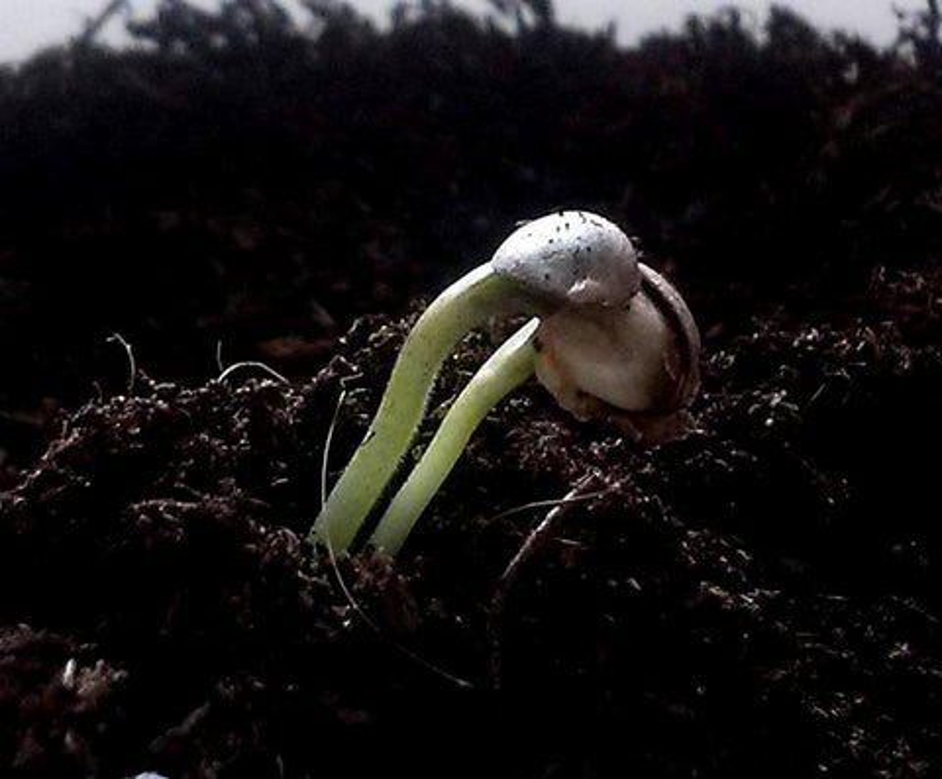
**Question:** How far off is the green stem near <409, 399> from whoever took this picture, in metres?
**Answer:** From where the picture was taken, the green stem near <409, 399> is about 0.178m away.

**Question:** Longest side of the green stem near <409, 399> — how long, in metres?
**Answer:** Along its longest axis, the green stem near <409, 399> measures 0.025m.

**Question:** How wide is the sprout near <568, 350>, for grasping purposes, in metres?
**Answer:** A grasp on the sprout near <568, 350> requires a jaw opening of about 0.018m.

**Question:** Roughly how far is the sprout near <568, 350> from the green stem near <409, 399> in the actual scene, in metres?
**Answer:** distance from the sprout near <568, 350> to the green stem near <409, 399> is roughly 0.015m

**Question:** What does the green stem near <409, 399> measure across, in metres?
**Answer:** The true width of the green stem near <409, 399> is 0.003m.

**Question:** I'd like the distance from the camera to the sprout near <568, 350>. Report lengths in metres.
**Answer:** The depth of the sprout near <568, 350> is 0.170m.

